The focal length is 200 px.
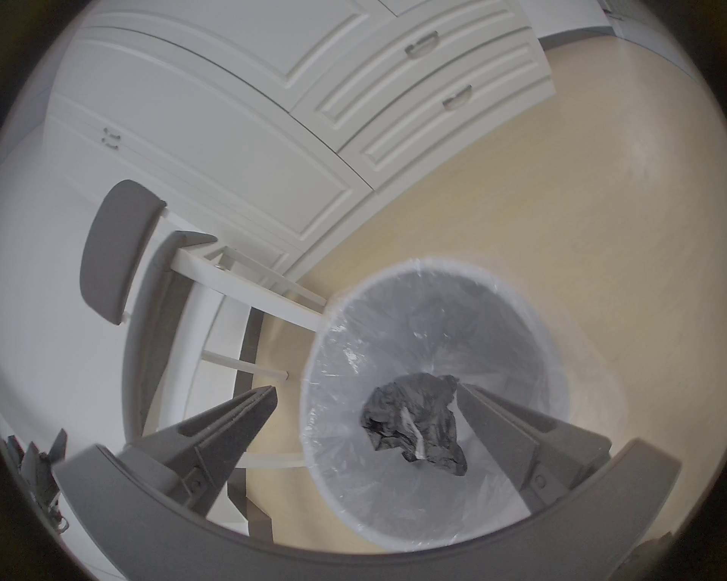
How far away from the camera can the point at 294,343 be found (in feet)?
2.495

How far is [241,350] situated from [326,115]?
1142 millimetres

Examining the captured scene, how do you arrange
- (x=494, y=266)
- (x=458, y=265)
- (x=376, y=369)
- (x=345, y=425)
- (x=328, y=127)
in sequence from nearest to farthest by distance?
(x=458, y=265), (x=345, y=425), (x=376, y=369), (x=494, y=266), (x=328, y=127)

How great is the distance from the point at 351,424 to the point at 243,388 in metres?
0.994

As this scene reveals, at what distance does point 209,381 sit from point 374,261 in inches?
38.20

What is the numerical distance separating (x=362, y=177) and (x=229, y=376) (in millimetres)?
1106

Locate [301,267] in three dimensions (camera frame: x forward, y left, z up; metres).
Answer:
(0.925, 0.298, 0.115)

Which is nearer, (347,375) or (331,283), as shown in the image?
(347,375)

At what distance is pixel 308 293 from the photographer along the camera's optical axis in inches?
25.86

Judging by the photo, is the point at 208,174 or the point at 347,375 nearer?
the point at 347,375

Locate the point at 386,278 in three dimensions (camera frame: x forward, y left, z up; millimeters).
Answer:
(188, -22, 13)

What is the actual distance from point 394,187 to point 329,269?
1.330 feet

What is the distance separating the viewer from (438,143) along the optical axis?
1.703 ft

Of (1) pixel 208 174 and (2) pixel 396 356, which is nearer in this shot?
(2) pixel 396 356

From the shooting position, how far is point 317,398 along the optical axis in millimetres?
196

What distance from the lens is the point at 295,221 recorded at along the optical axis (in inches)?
27.95

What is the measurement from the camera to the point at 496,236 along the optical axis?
1.179ft

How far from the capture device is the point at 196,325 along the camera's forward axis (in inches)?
7.61

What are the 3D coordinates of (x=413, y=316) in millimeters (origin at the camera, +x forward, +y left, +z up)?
(204, -54, -26)

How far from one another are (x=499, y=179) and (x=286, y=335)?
0.952 meters

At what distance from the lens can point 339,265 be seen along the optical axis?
2.501ft

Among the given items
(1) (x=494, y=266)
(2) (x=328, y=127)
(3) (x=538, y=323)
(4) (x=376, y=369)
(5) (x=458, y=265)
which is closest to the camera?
(3) (x=538, y=323)

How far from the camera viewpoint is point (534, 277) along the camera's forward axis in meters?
0.278
